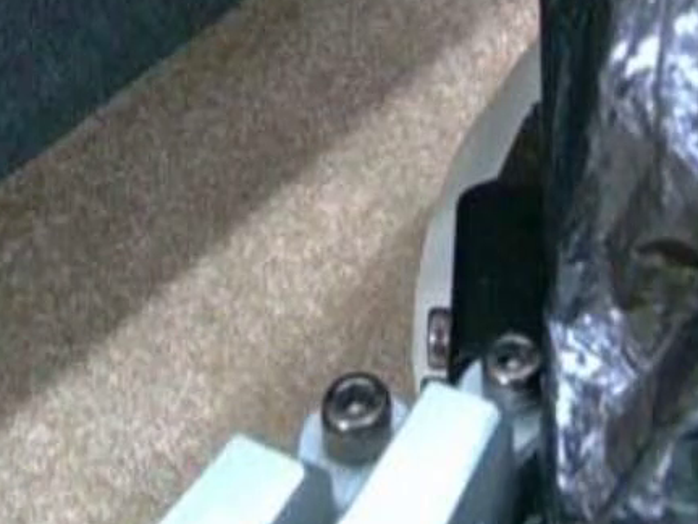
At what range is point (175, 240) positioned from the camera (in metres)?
0.40

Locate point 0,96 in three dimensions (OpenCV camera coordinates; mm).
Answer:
(-73, -27, 182)

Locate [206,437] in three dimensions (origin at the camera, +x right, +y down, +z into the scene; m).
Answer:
(-0.064, 0.060, 0.386)

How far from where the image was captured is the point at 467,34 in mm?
443

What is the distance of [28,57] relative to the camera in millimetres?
178

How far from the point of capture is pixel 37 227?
401 millimetres

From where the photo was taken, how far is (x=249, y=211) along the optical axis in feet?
1.35

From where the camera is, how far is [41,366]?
15.25 inches

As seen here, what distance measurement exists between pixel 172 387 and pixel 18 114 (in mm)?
212

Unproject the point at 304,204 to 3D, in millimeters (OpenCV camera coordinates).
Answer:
(-21, -23, 414)

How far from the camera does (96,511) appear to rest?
377mm

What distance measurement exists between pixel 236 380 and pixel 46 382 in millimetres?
82

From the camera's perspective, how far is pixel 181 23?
20.7 centimetres

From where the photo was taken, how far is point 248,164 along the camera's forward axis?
1.364 feet

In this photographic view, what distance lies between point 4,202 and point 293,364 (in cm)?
14.7
